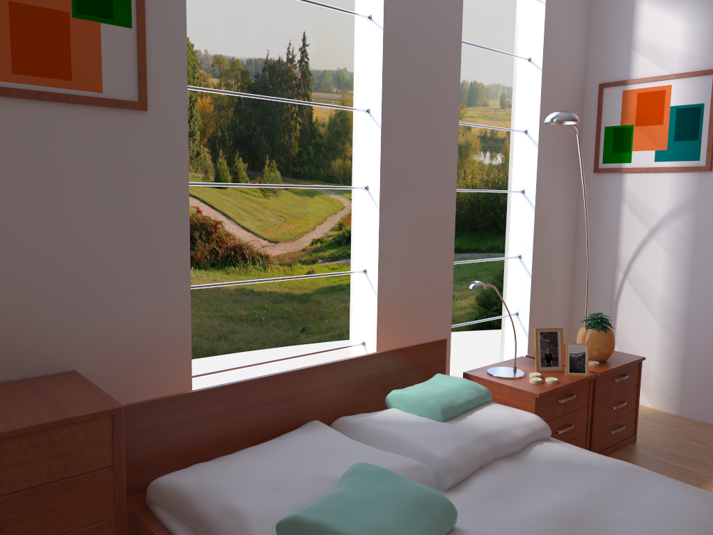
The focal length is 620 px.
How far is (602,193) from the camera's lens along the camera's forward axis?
3.66 meters

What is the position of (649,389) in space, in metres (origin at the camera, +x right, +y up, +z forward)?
(1.67, -0.69, 3.52)

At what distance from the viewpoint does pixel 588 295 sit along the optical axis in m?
3.77

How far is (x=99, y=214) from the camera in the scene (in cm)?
194

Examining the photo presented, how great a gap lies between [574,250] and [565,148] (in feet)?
2.08

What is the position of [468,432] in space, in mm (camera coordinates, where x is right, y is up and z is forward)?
(376, -554, 2079)

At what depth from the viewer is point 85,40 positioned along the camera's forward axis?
185cm

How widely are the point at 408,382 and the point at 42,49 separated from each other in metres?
1.76

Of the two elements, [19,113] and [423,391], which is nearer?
[19,113]

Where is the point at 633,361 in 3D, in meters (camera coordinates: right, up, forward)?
(1.30, -0.44, 2.90)

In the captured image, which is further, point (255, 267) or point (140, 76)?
point (255, 267)

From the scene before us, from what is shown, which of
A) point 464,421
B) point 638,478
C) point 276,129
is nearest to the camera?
point 638,478

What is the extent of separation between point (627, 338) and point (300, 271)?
2428 millimetres

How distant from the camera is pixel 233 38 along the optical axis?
4407 mm

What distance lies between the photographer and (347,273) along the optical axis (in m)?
2.74

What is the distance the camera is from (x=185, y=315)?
2.16 meters

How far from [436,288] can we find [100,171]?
1659 millimetres

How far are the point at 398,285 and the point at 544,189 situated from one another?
4.05 ft

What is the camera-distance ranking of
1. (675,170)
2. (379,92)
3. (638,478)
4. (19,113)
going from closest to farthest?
(19,113) < (638,478) < (379,92) < (675,170)

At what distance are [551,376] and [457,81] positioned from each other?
1.44m

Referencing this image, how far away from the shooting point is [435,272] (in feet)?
9.81

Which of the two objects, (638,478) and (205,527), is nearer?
(205,527)

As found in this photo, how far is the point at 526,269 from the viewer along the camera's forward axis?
355 cm
